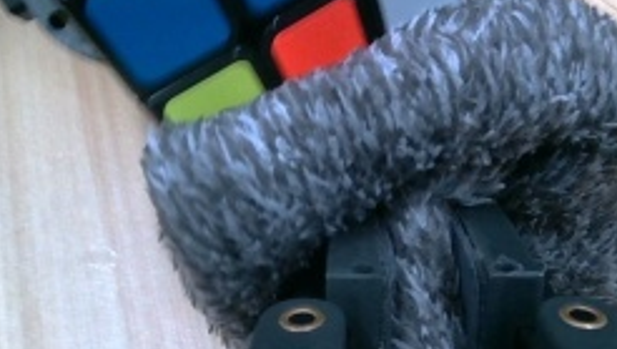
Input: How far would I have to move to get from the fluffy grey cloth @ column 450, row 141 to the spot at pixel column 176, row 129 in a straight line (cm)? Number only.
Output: 4.0
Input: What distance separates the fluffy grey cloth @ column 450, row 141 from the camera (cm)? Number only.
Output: 7.9
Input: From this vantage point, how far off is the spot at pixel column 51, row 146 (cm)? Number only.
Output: 19.8
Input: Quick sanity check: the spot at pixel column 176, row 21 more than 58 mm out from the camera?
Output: Yes.
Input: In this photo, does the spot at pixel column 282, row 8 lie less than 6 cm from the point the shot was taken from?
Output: No.
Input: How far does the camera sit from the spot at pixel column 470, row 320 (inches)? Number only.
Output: 2.9
